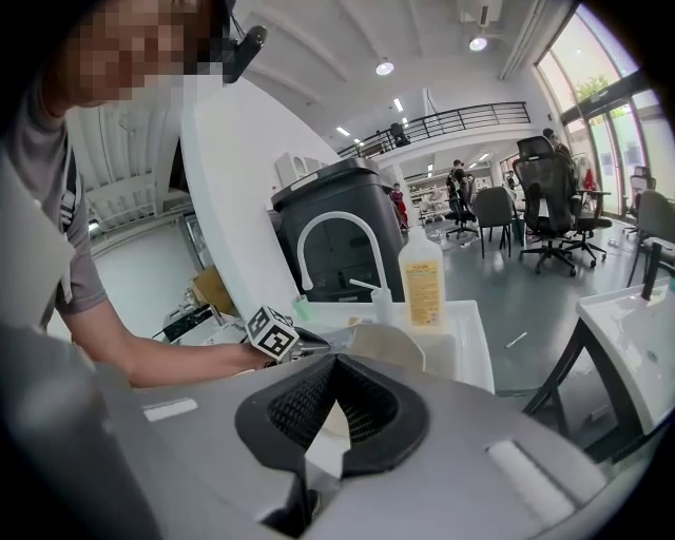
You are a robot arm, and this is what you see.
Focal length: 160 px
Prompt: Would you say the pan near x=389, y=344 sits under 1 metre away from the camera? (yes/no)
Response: yes

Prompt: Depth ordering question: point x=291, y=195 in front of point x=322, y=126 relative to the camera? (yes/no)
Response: yes

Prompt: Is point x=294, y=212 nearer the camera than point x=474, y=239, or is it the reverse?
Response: point x=294, y=212

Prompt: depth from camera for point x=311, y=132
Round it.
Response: 2.48 metres

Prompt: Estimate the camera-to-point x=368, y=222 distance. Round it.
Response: 0.64 metres

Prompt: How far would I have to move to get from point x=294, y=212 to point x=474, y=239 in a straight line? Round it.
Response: 2.99 metres

